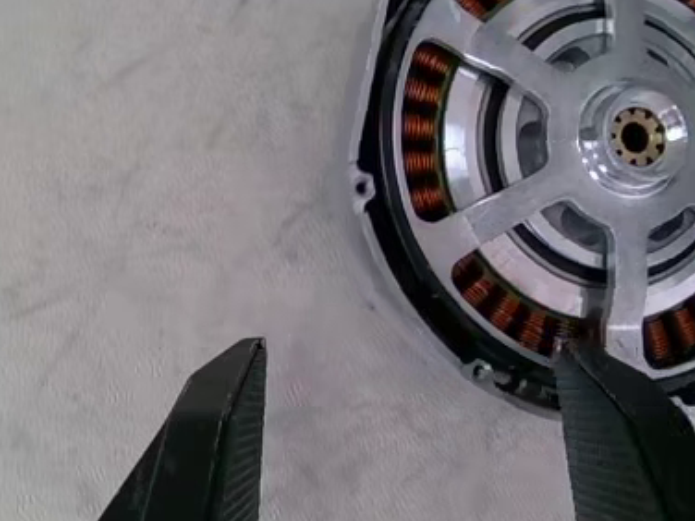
How far does the silver five-spoked rotor at x=636, y=145 lie from the point of view of this shot? No need to be exact.
Answer:
12 cm
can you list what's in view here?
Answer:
a round motor-like part with copper coils, two black gripper fingers, a pale surface
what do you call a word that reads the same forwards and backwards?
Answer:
it's called a palindrome, like "level".
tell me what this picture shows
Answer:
a gripper's two black ribbed fingers reach over a pale surface, with a round silver and black motor-like part with copper windings at the upper right.
How much distance lies between the surface at x=58, y=481 and the surface at x=178, y=176, point to point? No need to be exact.
Answer:
6 cm
The surface at x=409, y=316 is how far from the camera? No need to be exact.
Answer:
13 cm
